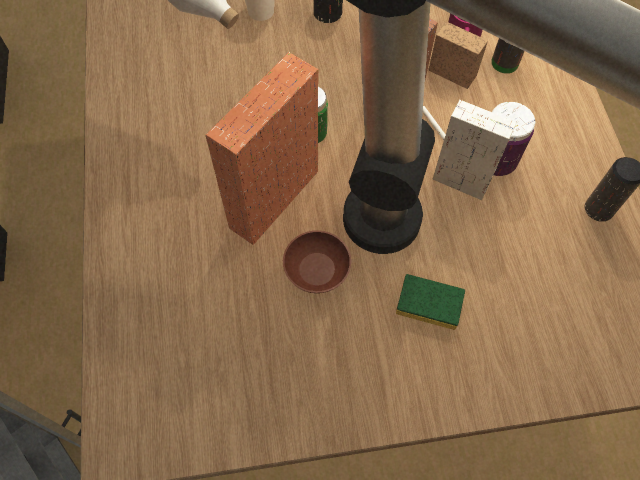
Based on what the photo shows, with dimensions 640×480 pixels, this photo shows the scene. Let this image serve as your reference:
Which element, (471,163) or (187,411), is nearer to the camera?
(187,411)

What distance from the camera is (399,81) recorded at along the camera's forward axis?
31.27 inches

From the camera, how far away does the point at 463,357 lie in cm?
106.2

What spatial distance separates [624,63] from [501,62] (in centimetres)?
70.1

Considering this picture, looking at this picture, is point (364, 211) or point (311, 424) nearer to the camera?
point (311, 424)

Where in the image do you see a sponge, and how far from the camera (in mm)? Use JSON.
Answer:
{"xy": [430, 301], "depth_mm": 1078}

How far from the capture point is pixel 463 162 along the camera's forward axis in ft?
3.701

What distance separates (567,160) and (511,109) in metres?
0.185

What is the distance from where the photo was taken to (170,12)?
4.594ft

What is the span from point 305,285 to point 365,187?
217 millimetres

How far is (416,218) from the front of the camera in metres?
1.138

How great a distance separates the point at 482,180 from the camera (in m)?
1.144

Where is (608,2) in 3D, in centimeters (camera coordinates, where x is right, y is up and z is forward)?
(27.8, 22.9, 63.3)

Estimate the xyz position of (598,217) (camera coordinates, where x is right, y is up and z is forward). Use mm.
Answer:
(493, 40, 1163)

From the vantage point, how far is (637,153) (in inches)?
89.80

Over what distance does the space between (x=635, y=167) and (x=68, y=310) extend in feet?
5.335

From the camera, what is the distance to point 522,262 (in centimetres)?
113.9

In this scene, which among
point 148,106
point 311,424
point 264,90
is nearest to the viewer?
point 264,90
